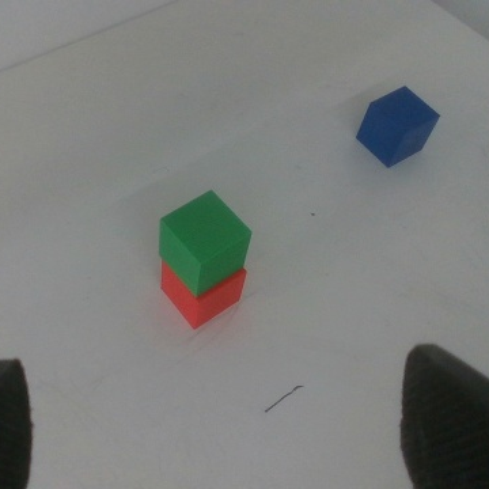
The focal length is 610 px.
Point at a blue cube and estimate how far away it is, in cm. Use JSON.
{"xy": [400, 120], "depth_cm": 61.1}
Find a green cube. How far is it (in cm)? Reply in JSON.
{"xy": [204, 231], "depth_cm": 45.2}
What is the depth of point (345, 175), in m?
0.635
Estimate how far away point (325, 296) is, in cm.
55.3
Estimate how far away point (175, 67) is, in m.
0.719
